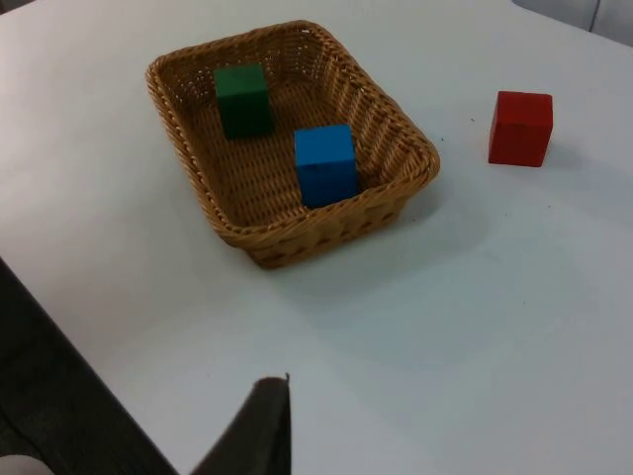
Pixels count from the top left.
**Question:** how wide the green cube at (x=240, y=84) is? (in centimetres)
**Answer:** about 4.9 centimetres

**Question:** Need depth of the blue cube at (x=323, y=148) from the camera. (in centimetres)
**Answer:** about 51.1 centimetres

